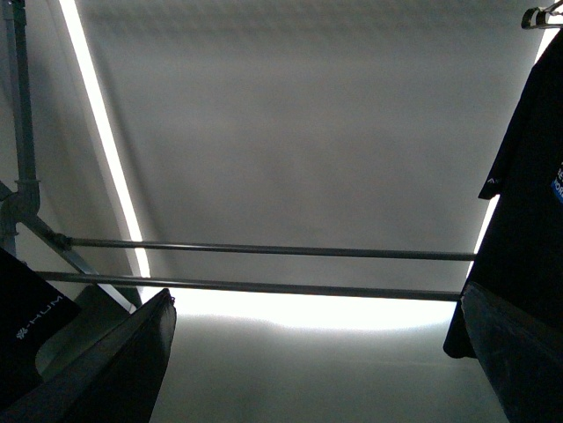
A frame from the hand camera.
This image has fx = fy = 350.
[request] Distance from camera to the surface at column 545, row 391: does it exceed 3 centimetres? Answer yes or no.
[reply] Yes
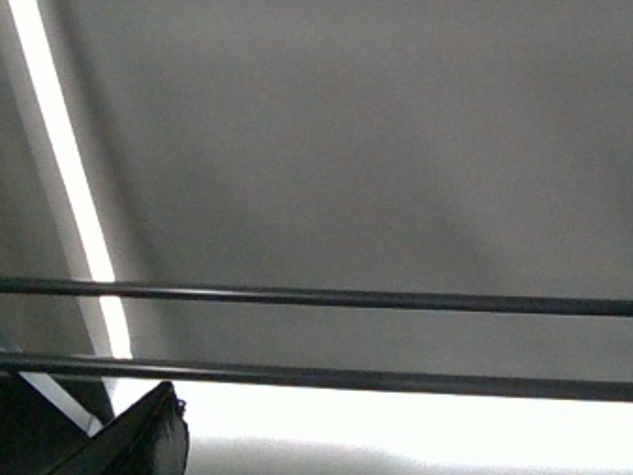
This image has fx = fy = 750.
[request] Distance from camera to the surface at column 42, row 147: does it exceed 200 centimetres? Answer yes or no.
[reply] No
